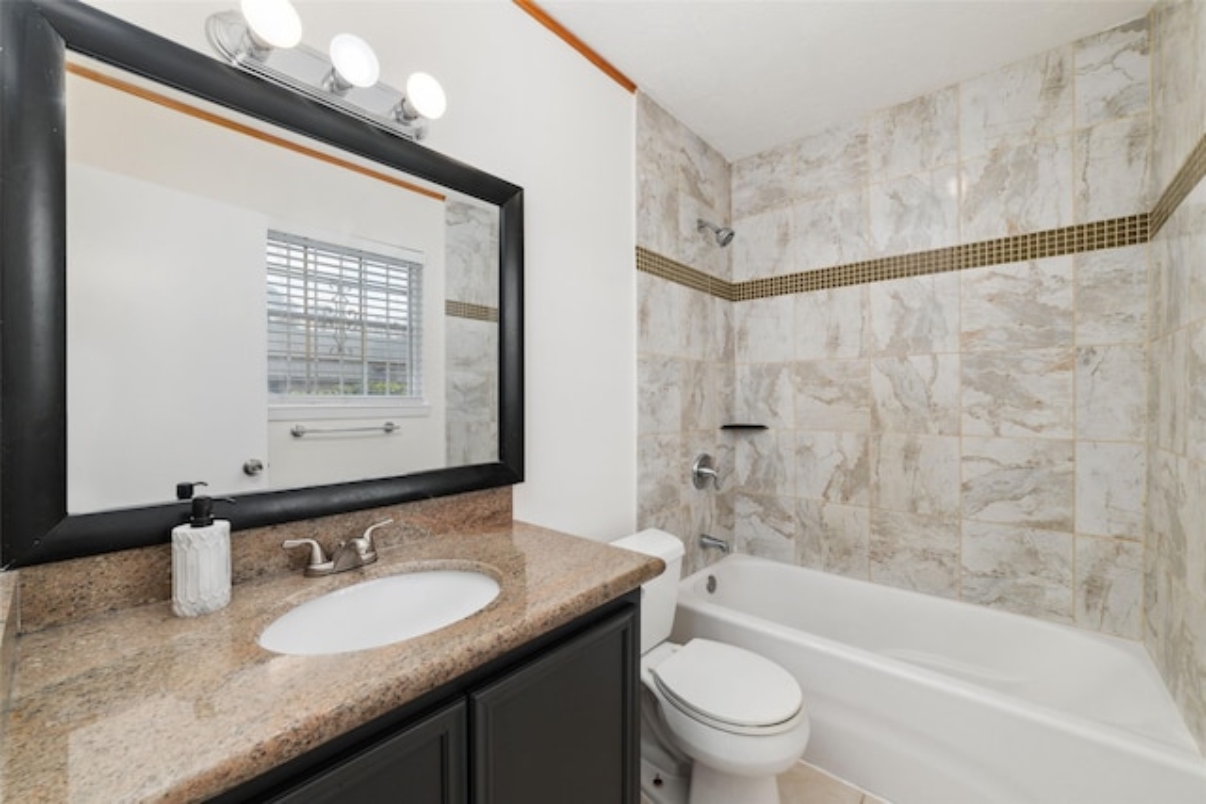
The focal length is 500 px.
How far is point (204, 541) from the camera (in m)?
0.835
